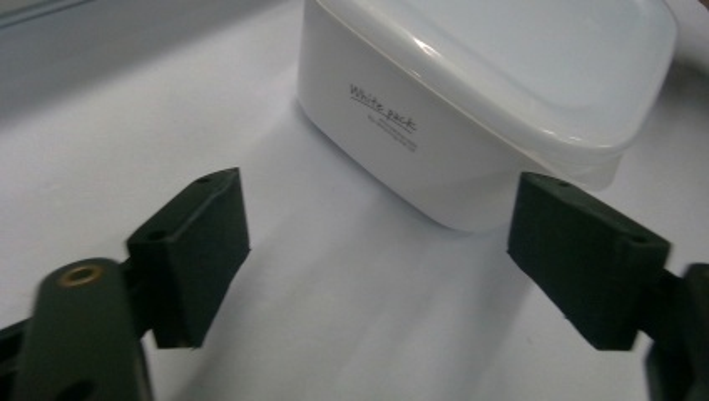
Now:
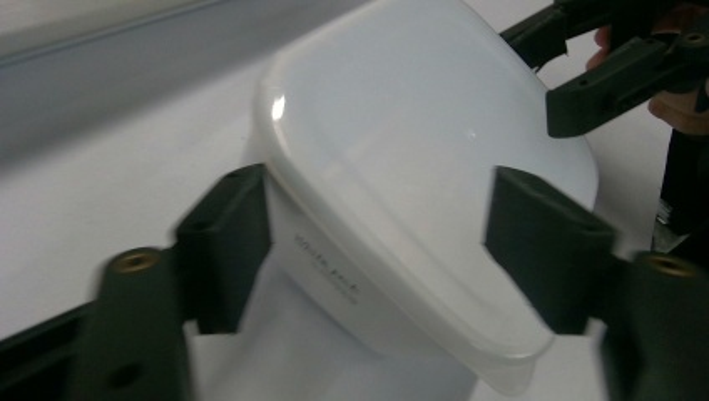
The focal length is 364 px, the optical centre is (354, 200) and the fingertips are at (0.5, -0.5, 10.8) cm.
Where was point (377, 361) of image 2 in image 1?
[453, 241]
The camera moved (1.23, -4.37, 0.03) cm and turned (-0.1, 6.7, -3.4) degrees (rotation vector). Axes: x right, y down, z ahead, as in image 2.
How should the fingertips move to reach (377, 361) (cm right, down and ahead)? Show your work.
Same point in image 1: (453, 241)
Lens distortion: small
Corrected for the turn = (453, 241) rotated by (0.1, -6.7, 3.4) degrees = (406, 244)
Shift in y = 244 - 361 = -117 px
Pixels from centre = 244 - 200 = 44 px
Depth = (focal length * move down - pixels from centre * move ahead) / shift = (364 * (-4.37) - 44 * 0.03) / (-117) = (-1590.68 - 1.32) / (-117) = -1592 / (-117) = 13.6 cm
Right of the camera = (x - centre x) * depth / focal length = (377 - 354) * 13.6 / 364 = 0.9 cm
Down from the camera = (y - centre y) * depth / focal length = (361 - 200) * 13.6 / 364 = 6.0 cm
Offset = (right, down, depth) - fingertips = (0.9, 6.0, 13.6) - (0.5, -0.5, 10.8) = (0.4, 6.5, 2.8) cm
If I closed now, would that point be between the fingertips? no
